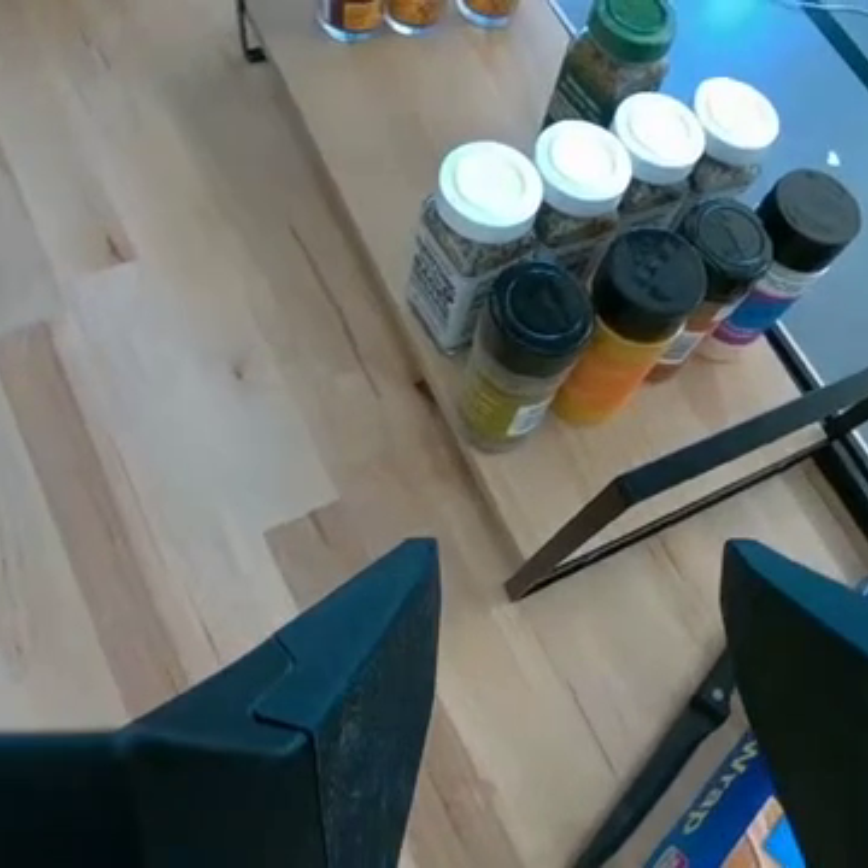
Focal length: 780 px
gripper-frame offset to the taller green-lidded jar seen at (618, 51):
Right by 0.042 m; up by 0.099 m; forward by 0.338 m
